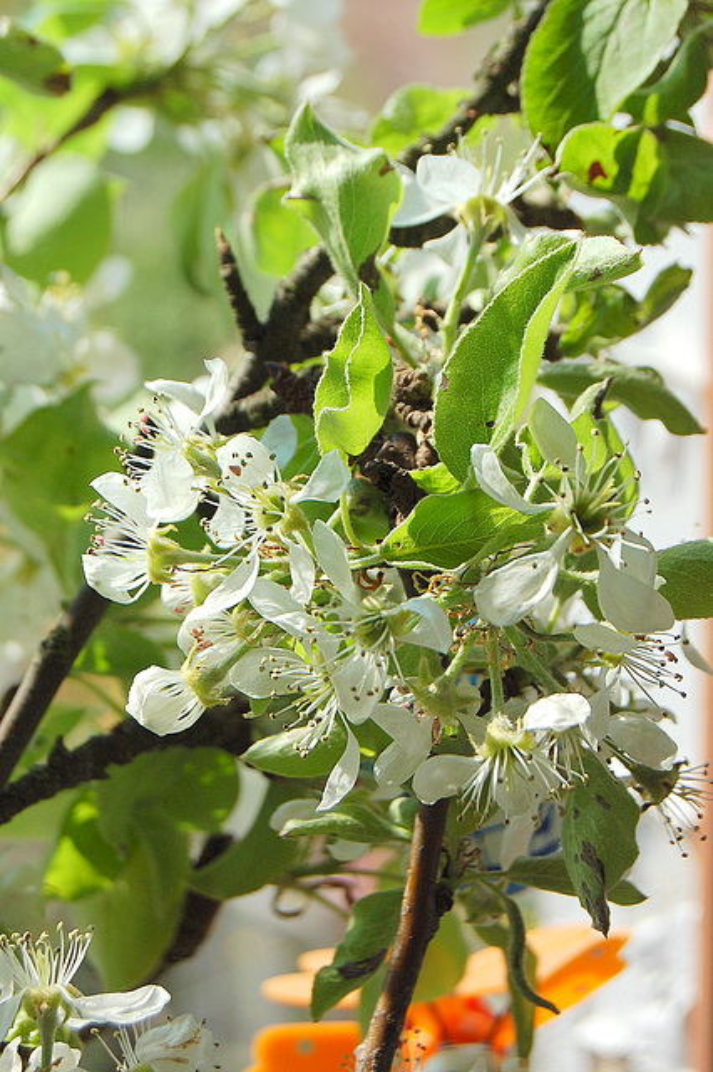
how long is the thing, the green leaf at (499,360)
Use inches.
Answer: The physical length of the green leaf at (499,360) comes to roughly 1.7 in.
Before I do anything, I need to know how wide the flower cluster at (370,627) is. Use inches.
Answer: The real width of the flower cluster at (370,627) is roughly 4.1 in.
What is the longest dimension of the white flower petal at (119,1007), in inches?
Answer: The maximum extent of the white flower petal at (119,1007) is roughly 0.8 in.
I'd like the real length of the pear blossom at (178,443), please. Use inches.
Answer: Based on the photo, the length of the pear blossom at (178,443) is estimated at 1.2 in.
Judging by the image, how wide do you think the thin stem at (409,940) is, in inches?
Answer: From the image, the width of the thin stem at (409,940) is estimated at 0.2 in.
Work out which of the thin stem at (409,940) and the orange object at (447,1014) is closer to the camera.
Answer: When the thin stem at (409,940) and the orange object at (447,1014) are compared by distance to the camera, the closer is the thin stem.
